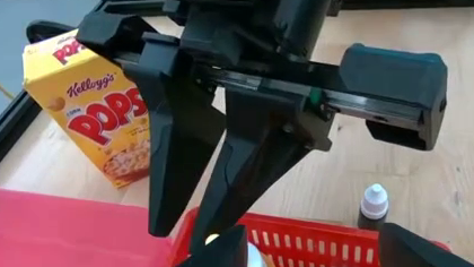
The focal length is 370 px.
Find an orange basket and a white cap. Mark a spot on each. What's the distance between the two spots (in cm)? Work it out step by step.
Orange basket: at (308, 247), depth ~ 21.6 cm
White cap: at (376, 204), depth ~ 22.7 cm
Difference across the image ~ 4.9 cm
Depth difference = 22.7 - 21.6 = 1.1 cm
Straight-line distance = sqrt(difference across the image**2 + depth difference**2) = sqrt(4.9**2 + 1.1**2) = 5.0 cm
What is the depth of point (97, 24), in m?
0.181
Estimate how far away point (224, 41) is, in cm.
14.5
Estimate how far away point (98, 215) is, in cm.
23.8
